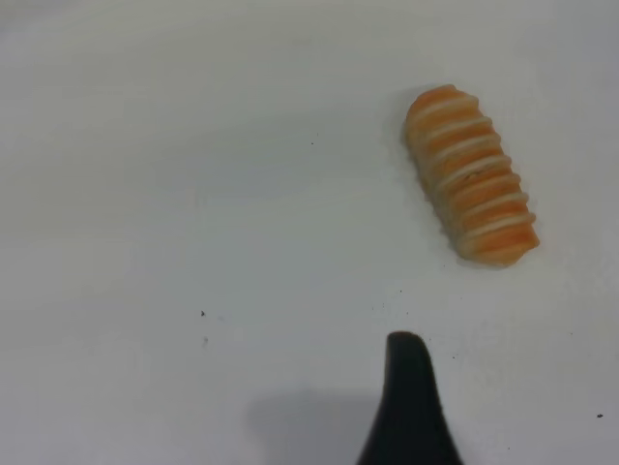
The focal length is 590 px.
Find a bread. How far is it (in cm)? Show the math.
Location: (471, 189)
Endpoints: (426, 91), (510, 264)
Apparent size = sqrt((510 - 426)**2 + (264 - 91)**2) = 192 px
Actual size ~ 14.7 cm
Depth = focal length * actual size / apparent size = 590 * 14.7 / 192 = 45.2 cm
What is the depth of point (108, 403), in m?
0.44
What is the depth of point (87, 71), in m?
0.52
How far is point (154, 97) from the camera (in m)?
0.51
